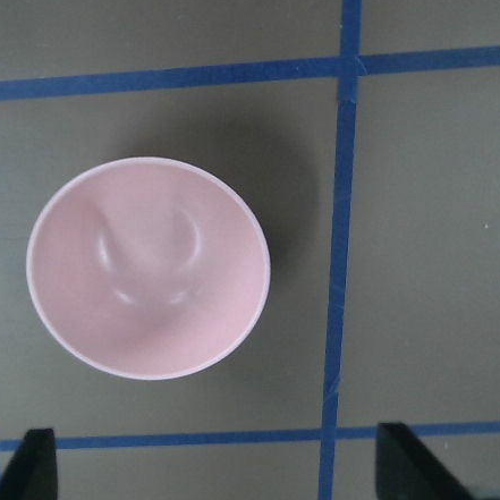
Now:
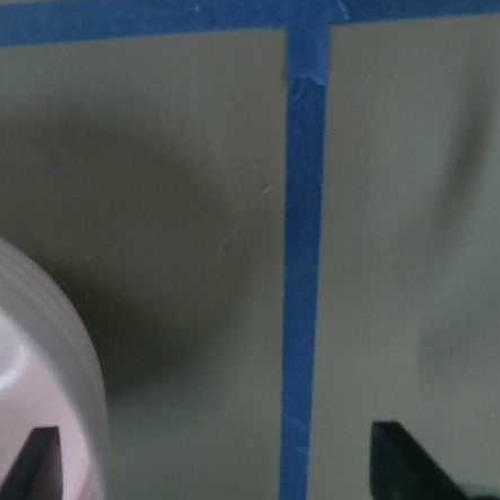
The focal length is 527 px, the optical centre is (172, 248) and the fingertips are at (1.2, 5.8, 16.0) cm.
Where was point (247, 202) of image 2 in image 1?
[316, 161]
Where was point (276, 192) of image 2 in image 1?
[331, 156]
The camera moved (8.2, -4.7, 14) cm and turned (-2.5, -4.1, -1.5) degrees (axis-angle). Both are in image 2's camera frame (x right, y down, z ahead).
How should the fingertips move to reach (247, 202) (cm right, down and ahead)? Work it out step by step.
Same point in image 1: (316, 161)
Lens distortion: small
Without the rotation = (316, 161) rotated by (2.5, 4.1, 1.5) degrees = (361, 139)
Shift in x = 361 − 247 = 114 px
Pixels from centre = 361 − 172 = 189 px
Depth = (focal length × move right − pixels from centre × move ahead) / shift = (527 × 8.2 − 189 × 14) / 114 = (4321.4 − 2646) / 114 = 1675.4 / 114 = 14.7 cm
Right of the camera = (x − centre x) × depth / focal length = (247 − 172) × 14.7 / 527 = 2.1 cm
Down from the camera = (y − centre y) × depth / focal length = (202 − 248) × 14.7 / 527 = -1.3 cm
From the fingertips = (right, down, depth) − fingertips = (2.1, -1.3, 14.7) − (1.2, 5.8, 16.0) = (0.9, -7.1, -1.3) cm
Would the fingertips close on that exact spot? no
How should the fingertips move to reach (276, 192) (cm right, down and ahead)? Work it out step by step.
Same point in image 1: (331, 156)
Lens distortion: small
Without the rotation = (331, 156) rotated by (2.5, 4.1, 1.5) degrees = (377, 134)
Shift in x = 377 − 276 = 101 px
Pixels from centre = 377 − 172 = 205 px
Depth = (focal length × move right − pixels from centre × move ahead) / shift = (527 × 8.2 − 205 × 14) / 101 = (4321.4 − 2870) / 101 = 1451.4 / 101 = 14.4 cm
Right of the camera = (x − centre x) × depth / focal length = (276 − 172) × 14.4 / 527 = 2.8 cm
Down from the camera = (y − centre y) × depth / focal length = (192 − 248) × 14.4 / 527 = -1.5 cm
From the fingertips = (right, down, depth) − fingertips = (2.8, -1.5, 14.4) − (1.2, 5.8, 16.0) = (1.6, -7.3, -1.6) cm
Would the fingertips close on that exact spot? no
